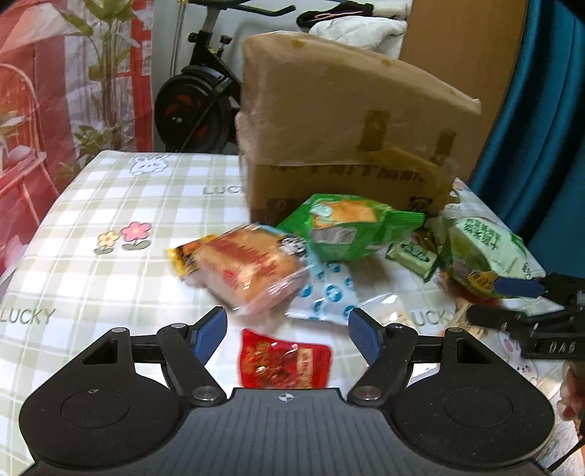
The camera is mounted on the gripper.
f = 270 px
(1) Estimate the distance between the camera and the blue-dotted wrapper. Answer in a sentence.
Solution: The distance between the lens and the blue-dotted wrapper is 25.1 centimetres.
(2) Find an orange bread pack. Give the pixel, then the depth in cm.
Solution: (249, 266), 22.3 centimetres
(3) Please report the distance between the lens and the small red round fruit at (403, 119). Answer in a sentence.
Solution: The camera can't see the small red round fruit from here.
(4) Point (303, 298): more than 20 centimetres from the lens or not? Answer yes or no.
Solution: yes
